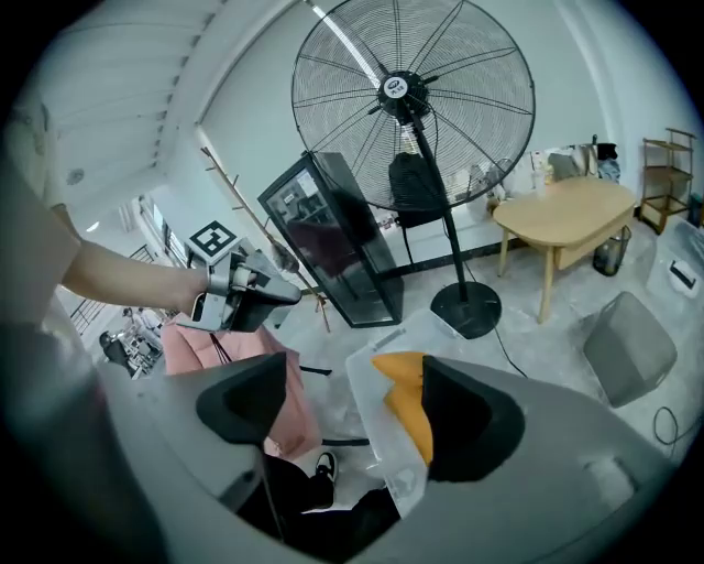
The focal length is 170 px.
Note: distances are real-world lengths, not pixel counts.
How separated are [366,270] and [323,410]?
82.3cm

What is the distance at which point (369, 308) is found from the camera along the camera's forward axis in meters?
1.008

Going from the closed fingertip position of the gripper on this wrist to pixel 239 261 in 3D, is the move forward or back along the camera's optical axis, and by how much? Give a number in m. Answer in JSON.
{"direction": "forward", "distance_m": 0.099}

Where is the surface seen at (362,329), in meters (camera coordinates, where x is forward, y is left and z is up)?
(1.152, -0.067, -0.378)

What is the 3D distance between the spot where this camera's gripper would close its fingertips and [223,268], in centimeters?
18.2

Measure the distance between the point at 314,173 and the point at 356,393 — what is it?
33.88 inches

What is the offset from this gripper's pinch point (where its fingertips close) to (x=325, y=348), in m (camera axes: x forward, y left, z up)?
(1.074, 0.203, -0.486)

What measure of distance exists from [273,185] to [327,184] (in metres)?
0.273

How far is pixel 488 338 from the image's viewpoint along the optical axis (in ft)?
2.174

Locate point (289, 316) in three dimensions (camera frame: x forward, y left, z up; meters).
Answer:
(1.816, 0.728, -0.458)

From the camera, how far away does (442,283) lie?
110.3 centimetres

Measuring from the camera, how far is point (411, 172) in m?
0.960

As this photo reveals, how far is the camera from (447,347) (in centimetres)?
65.2

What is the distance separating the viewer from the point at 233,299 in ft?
0.658

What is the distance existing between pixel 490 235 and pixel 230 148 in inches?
97.74

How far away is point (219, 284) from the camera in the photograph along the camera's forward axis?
6.71 inches

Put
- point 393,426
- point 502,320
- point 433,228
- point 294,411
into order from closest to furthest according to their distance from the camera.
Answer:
point 294,411 < point 393,426 < point 502,320 < point 433,228

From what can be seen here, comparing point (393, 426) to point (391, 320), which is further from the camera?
point (391, 320)

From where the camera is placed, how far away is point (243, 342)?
53.7 cm

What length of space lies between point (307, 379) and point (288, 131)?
190.5 cm

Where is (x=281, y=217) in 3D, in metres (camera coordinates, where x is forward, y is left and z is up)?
(0.769, 0.361, 0.298)

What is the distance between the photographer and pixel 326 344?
1.215 meters

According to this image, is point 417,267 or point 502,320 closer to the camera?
point 502,320

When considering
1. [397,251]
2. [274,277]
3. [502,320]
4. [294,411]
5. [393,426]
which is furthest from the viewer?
[397,251]

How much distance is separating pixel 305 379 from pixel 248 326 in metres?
1.036

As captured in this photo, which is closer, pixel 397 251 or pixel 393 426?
pixel 393 426

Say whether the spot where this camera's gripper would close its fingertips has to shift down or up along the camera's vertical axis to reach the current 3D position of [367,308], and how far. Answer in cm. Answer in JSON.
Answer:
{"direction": "down", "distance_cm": 14.5}
